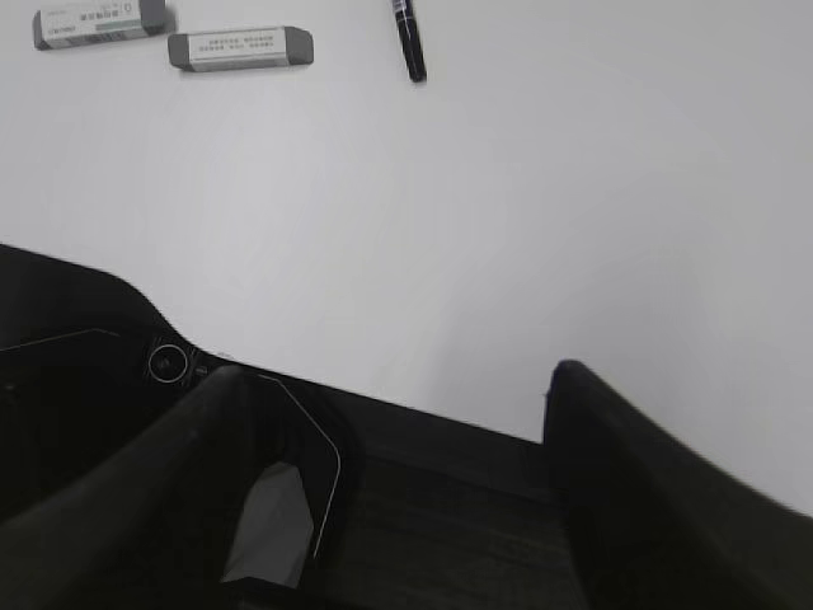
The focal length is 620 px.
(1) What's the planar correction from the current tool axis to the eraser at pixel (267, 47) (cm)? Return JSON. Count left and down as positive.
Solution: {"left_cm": 5.7, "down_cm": -5.2}
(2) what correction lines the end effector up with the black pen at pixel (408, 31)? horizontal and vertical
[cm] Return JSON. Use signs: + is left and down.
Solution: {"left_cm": -0.7, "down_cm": -5.8}
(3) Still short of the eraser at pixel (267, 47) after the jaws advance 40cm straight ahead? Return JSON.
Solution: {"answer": false}
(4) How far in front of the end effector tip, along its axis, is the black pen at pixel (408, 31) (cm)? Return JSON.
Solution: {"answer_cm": 21.2}
